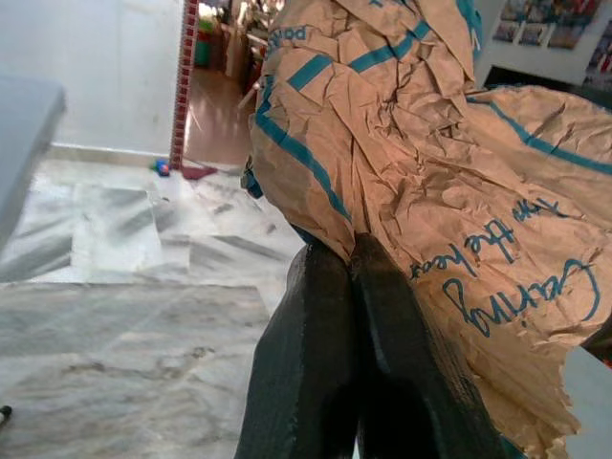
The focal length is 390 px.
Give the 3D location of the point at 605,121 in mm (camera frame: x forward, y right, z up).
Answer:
(139, 108, 37)

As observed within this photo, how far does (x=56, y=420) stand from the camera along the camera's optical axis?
2.837 feet

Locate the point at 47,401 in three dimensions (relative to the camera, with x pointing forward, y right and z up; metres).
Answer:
(0.891, -0.593, -0.404)

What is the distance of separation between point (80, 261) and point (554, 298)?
57.37 inches

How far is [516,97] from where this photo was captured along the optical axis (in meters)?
0.137

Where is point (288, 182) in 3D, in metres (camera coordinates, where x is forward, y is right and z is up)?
(0.091, -0.004, 0.010)

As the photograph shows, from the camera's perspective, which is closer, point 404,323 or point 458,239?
point 404,323

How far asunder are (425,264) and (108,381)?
106.9 centimetres

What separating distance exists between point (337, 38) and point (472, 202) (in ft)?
0.210

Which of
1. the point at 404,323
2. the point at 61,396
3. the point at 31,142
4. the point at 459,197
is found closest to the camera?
the point at 404,323

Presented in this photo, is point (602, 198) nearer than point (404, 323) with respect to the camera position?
No

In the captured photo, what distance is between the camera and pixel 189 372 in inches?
41.05

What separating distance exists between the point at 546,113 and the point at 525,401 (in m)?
0.098

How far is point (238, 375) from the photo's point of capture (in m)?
1.075

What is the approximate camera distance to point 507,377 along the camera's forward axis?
104mm

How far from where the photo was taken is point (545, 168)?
5.15 inches

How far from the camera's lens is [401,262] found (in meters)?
0.110

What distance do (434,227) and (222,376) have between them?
1.064 m

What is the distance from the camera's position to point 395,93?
0.396ft

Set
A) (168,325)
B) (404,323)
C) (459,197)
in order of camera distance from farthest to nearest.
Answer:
(168,325), (459,197), (404,323)

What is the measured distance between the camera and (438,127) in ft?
0.409

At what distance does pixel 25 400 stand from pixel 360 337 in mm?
1112
